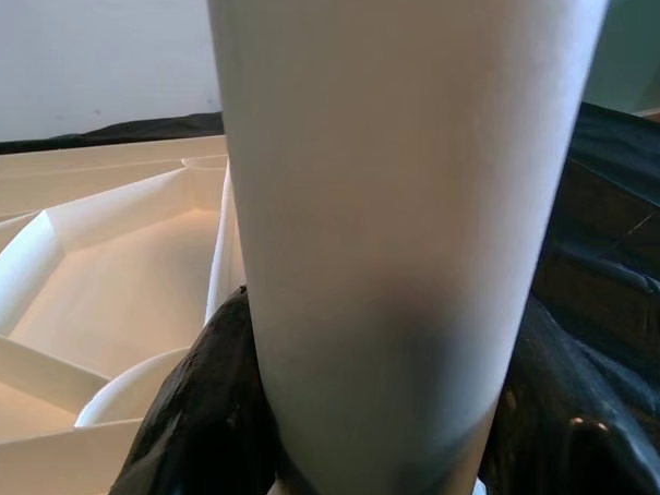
[request] What is the true 3D distance from the spot at pixel (435, 108) to the spot at pixel (270, 403)?
[reply] 1.8 inches
[request] What is the true 3D distance from the spot at pixel (215, 315) to the spot at pixel (196, 191)?
[reply] 9.4 inches
[request] What is the true 3D distance from the spot at pixel (265, 407) to the spot at pixel (272, 388)?
[reply] 0.2 inches
[request] what depth is the spot at pixel (196, 191) at
[reply] 11.7 inches
[request] Camera-to-spot at pixel (265, 407) range?
[reply] 2.5 inches
[request] please estimate depth for the spot at pixel (272, 388)
[reply] 2.4 inches
[request] Tell me how far into the scene the spot at pixel (215, 315) sits, measured from the camera.
[reply] 2.9 inches
